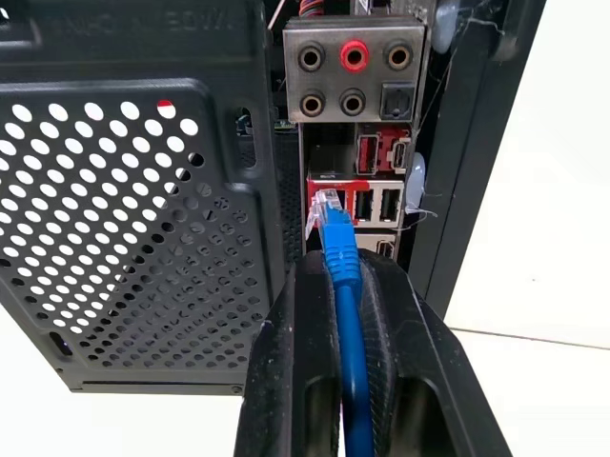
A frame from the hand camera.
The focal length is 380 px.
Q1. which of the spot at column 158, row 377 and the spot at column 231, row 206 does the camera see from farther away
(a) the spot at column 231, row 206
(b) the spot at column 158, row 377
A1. b

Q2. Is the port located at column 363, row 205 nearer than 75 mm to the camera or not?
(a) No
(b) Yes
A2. a

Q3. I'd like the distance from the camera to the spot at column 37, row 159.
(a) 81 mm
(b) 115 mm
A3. b

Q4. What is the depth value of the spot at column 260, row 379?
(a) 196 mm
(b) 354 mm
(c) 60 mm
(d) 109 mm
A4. c

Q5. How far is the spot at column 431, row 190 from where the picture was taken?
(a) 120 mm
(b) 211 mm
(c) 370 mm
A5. a

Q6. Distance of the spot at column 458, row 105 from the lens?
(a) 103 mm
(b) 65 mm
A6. a

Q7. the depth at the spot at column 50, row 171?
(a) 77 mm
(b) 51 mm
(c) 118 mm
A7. c

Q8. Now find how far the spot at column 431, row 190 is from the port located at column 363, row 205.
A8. 23 mm

